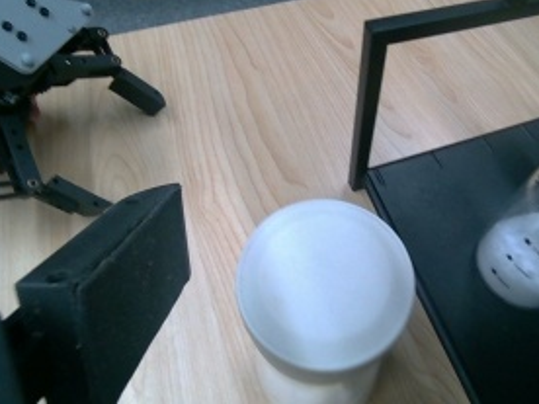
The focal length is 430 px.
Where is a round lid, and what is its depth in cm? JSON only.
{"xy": [327, 272], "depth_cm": 13.3}
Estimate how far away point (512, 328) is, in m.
0.25
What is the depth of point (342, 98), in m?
0.37
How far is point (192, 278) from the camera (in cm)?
27.3
